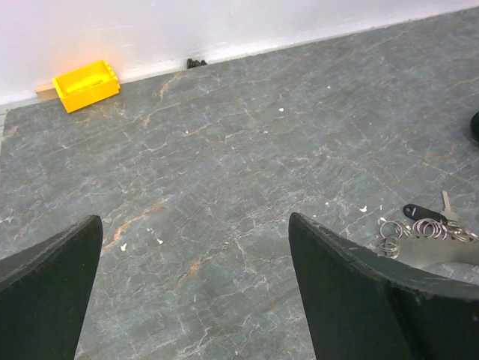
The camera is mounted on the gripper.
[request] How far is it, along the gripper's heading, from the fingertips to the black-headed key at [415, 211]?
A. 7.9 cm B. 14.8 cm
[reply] B.
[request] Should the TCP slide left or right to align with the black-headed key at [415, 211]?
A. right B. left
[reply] A.
